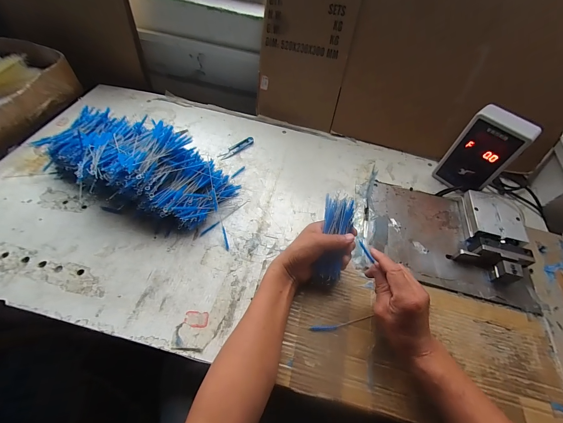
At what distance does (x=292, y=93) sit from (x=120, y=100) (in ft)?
1.606

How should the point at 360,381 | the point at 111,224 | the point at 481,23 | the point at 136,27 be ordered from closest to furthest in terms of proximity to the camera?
1. the point at 360,381
2. the point at 111,224
3. the point at 481,23
4. the point at 136,27

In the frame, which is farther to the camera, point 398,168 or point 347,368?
point 398,168

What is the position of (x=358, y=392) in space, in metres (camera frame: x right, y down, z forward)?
(0.111, 0.260, 0.382)

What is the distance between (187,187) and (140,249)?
0.140m

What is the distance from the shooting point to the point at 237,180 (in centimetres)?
59.9

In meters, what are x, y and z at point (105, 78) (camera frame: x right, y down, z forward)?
(-0.782, -0.587, 1.171)

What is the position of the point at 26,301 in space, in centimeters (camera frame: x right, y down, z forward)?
(-40.1, 14.1, 41.6)

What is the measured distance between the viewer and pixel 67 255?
462 mm

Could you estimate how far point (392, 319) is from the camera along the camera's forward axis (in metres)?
0.359

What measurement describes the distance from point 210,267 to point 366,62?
1.998 feet

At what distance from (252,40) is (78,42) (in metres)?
0.837

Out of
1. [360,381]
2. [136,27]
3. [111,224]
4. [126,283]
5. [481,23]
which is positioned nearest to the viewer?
[360,381]

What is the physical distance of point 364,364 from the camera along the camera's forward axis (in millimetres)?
403

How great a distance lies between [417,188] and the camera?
25.52 inches

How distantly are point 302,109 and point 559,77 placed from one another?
1.870ft

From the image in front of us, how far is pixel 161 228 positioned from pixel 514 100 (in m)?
0.833

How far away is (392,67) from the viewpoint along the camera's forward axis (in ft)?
2.165

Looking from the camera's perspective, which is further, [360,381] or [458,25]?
[458,25]

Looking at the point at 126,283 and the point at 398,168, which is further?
the point at 398,168

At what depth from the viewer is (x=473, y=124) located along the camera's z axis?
548 millimetres

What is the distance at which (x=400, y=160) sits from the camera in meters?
0.702

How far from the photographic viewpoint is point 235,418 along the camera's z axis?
0.304 metres
